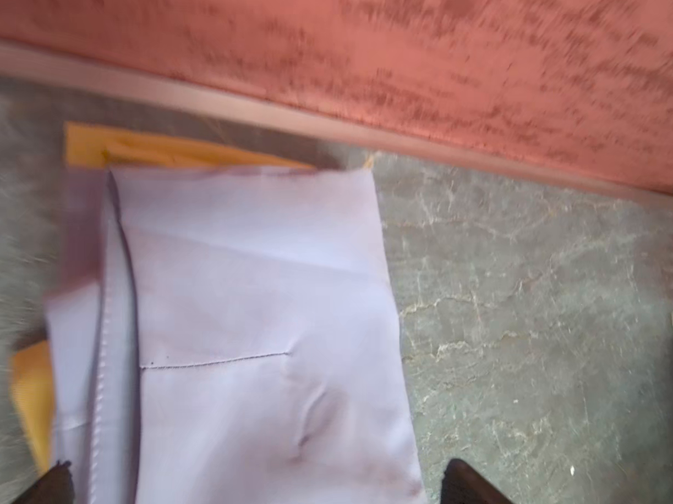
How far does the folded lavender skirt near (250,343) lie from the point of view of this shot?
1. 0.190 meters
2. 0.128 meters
1.
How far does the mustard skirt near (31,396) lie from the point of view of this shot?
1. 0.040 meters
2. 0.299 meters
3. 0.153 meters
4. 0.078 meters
3.
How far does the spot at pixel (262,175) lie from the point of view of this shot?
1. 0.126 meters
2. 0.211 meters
2.
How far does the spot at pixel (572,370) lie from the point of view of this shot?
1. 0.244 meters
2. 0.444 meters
2.
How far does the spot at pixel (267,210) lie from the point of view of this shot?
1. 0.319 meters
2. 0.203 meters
2.
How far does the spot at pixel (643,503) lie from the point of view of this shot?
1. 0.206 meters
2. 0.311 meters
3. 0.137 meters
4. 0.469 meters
4.
